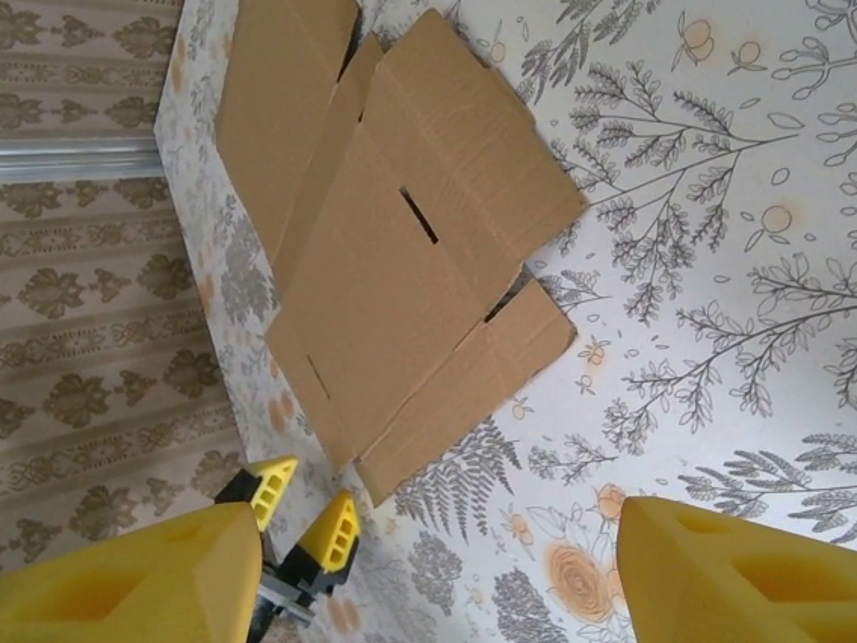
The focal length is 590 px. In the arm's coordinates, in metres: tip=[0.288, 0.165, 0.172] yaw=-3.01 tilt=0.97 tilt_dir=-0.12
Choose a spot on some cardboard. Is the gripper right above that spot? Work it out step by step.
Cardboard: at (399, 183)
Where the gripper would land: (851, 343)
Offset right in the picture ≈ -0.221 m
Offset up in the picture ≈ 0.046 m
Picture right, in the arm's axes = (cos(yaw), sin(yaw)) = (cos(-3.01), sin(-3.01)) = (-0.991, -0.131)
Picture up, in the arm's axes = (-sin(yaw), cos(yaw)) = (0.131, -0.991)
Move = offset right × picture right + offset up × picture up = -0.221 × (-0.991, -0.131) + 0.046 × (0.131, -0.991) = (0.225, -0.017) m
New position = tip + move = (0.288, 0.165) + (0.225, -0.017) = (0.513, 0.148) m
Length of the move = √(0.225² + (-0.017)²) = 0.226 m
Lined up (within 0.02 m)? 0.226 ≥ 0.02, so no
